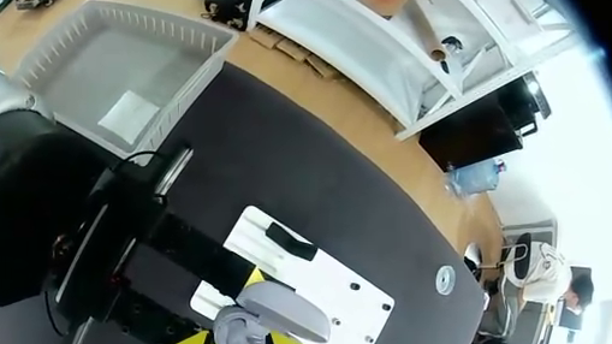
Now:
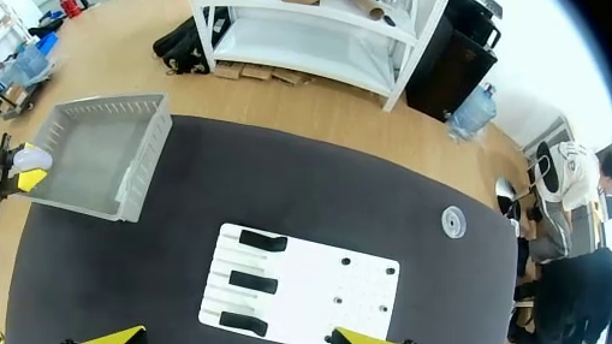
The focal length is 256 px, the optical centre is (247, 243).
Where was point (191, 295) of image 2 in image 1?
[189, 274]
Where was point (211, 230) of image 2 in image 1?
[232, 207]
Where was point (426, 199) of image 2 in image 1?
[432, 251]
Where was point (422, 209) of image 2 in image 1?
[427, 260]
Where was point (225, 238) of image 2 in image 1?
[249, 224]
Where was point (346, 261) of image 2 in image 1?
[355, 287]
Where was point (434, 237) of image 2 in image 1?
[427, 288]
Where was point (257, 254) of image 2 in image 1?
[275, 251]
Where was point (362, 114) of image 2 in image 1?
[374, 132]
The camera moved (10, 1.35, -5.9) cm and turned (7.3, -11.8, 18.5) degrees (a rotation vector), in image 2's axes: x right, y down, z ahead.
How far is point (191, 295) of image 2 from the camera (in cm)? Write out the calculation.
Match in image 1: (189, 274)
Lens distortion: small
With the camera's turn undone = (189, 274) rotated by (-7.3, 11.8, -18.5) degrees = (259, 315)
Parallax in x = 259 - 191 = 68 px
Pixels from centre = 259 - 247 = 12 px
Depth = (focal length * move right - pixels from centre * move ahead) / parallax = (256 * 10 - 12 * (-5.9)) / 68 = (2560 - (-70.8)) / 68 = 2630.8 / 68 = 38.7 cm
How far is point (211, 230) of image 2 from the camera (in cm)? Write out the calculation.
Match in image 1: (232, 207)
Lens distortion: small
With the camera's turn undone = (232, 207) rotated by (-7.3, 11.8, -18.5) degrees = (279, 237)
Parallax in x = 279 - 211 = 68 px
Pixels from centre = 279 - 247 = 32 px
Depth = (focal length * move right - pixels from centre * move ahead) / parallax = (256 * 10 - 32 * (-5.9)) / 68 = (2560 - (-188.8)) / 68 = 2748.8 / 68 = 40.4 cm
